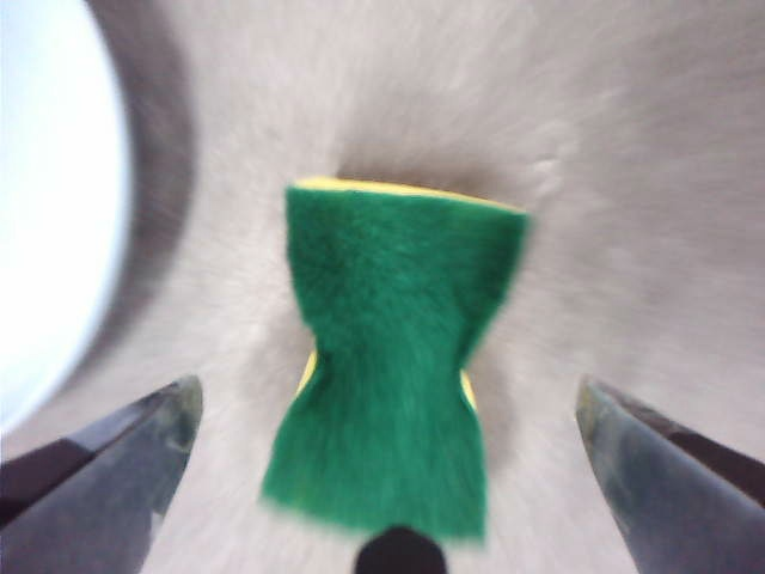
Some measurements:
Between the plate at pixel (48, 215) and the sponge at pixel (390, 358), which sits closer to the tool tip? Answer in a sentence. Answer: The sponge is the nearer one.
